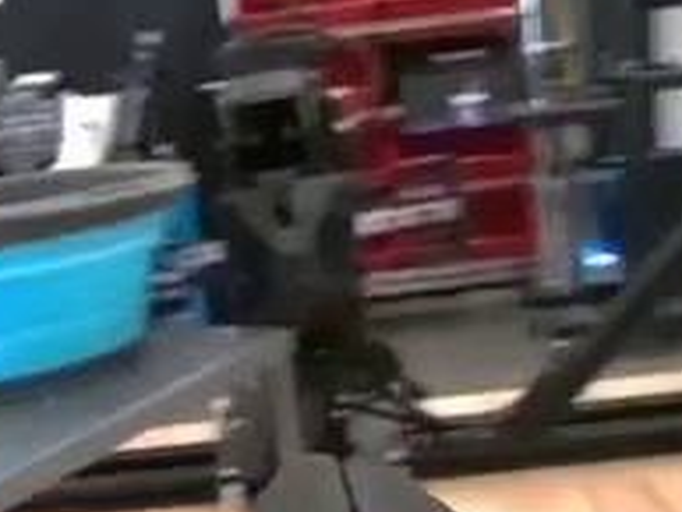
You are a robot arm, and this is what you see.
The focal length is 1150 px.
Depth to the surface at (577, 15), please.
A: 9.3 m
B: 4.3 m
B
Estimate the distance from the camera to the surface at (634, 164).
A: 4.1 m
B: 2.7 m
A
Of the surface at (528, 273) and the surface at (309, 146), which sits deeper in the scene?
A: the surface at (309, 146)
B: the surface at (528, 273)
B
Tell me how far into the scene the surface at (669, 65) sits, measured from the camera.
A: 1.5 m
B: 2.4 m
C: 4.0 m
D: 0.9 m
C
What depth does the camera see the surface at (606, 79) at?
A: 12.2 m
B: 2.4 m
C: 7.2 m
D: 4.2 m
D
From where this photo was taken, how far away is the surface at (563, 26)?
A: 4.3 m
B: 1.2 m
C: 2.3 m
A
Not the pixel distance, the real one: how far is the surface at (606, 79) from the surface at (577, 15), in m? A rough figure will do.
0.3 m
